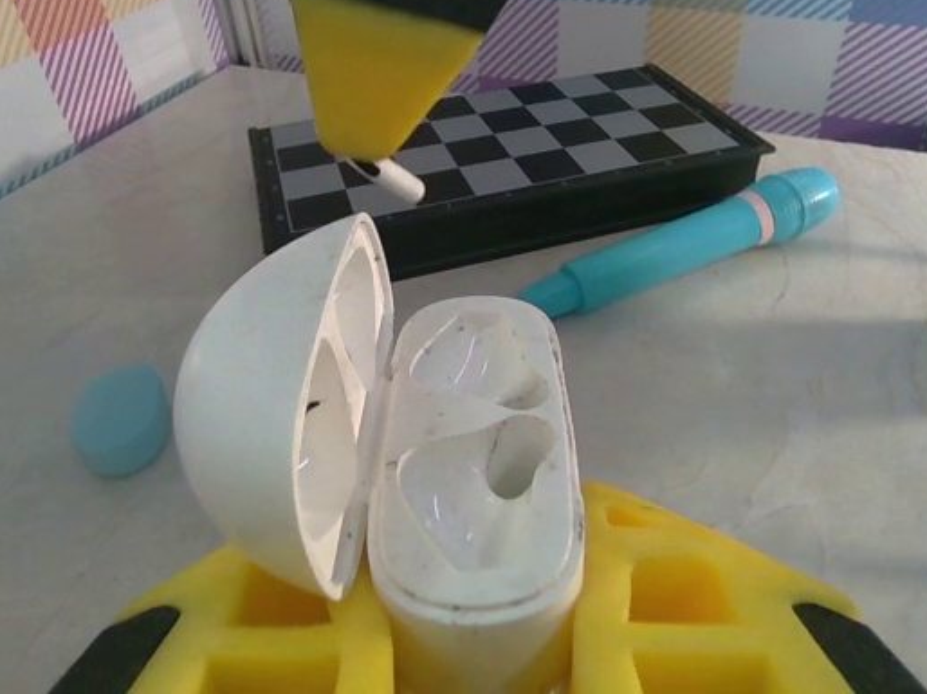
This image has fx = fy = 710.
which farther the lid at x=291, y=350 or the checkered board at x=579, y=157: The checkered board.
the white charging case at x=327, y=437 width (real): 41 mm.
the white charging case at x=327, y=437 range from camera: 70 mm.
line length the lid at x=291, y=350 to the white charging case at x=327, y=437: 12 mm.
